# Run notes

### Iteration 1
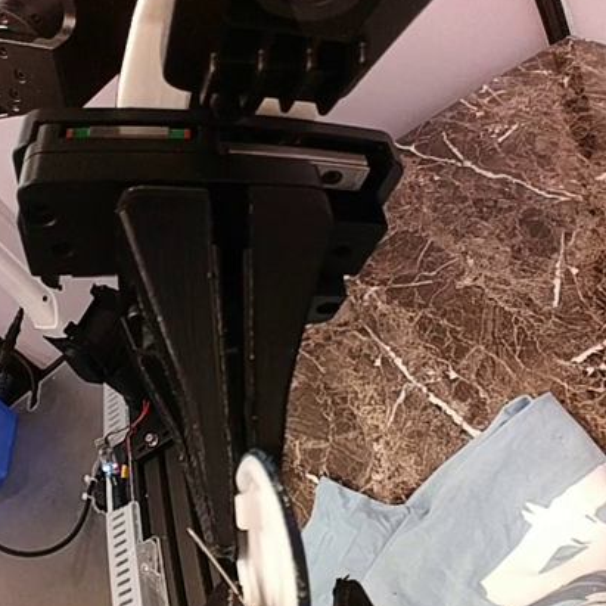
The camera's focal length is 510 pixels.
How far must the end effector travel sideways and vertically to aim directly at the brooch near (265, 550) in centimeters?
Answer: left 0.5 cm, up 1.5 cm

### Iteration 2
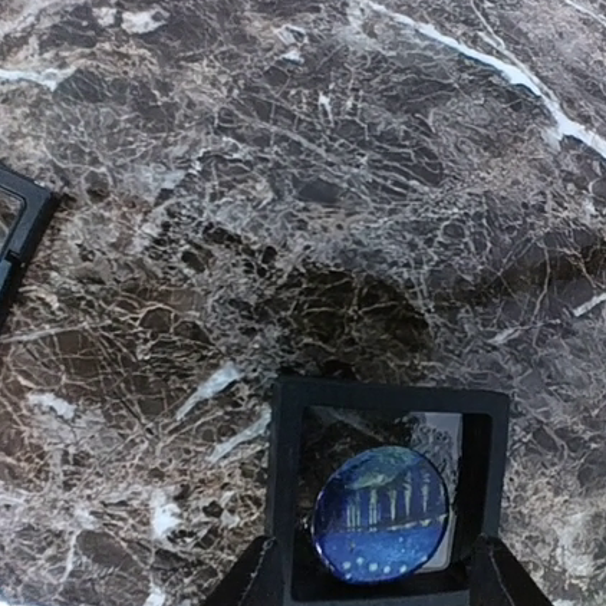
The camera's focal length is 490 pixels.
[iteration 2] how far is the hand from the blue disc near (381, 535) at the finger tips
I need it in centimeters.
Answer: 3.8 cm
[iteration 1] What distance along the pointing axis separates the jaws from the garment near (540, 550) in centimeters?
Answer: 9.8 cm
